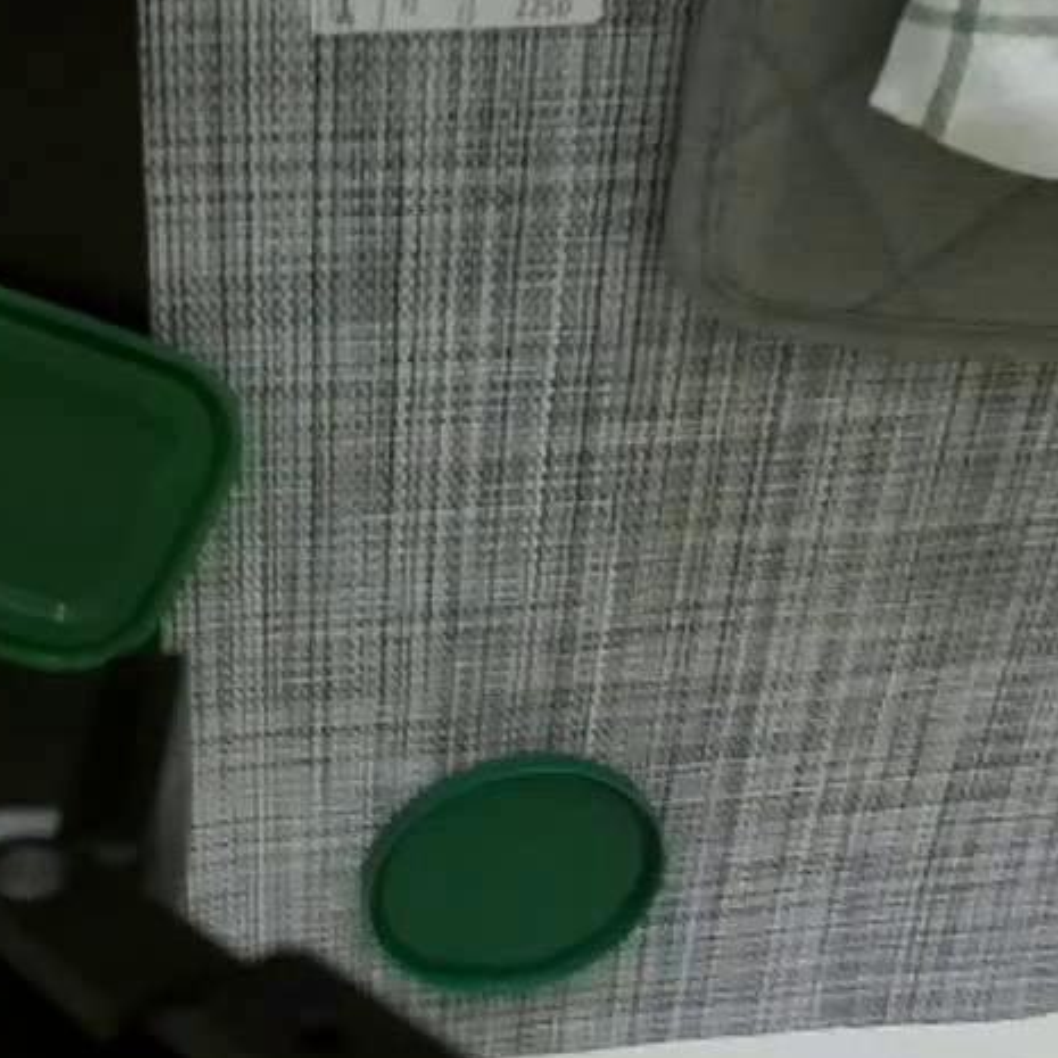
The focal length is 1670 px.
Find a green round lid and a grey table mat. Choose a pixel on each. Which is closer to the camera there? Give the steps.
Green round lid: at (510, 872), depth ~ 47.6 cm
Grey table mat: at (412, 253), depth ~ 36.9 cm
Depths: 36.9 < 47.6
Closer: grey table mat
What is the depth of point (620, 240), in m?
0.38
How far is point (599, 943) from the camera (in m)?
0.49
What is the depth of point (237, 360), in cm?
37.7
